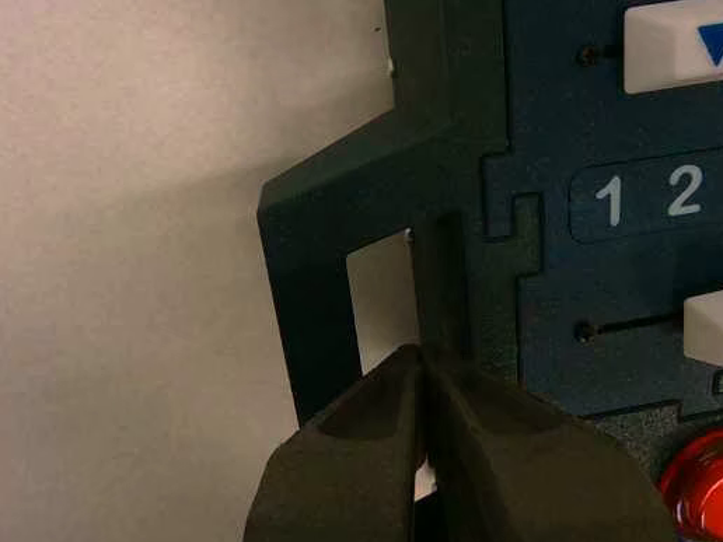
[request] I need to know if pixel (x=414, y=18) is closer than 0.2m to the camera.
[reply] Yep
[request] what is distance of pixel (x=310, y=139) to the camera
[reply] ~0.189m
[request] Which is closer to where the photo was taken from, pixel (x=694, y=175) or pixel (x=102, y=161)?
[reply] Pixel (x=694, y=175)
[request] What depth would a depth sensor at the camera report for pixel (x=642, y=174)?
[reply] ~0.119m
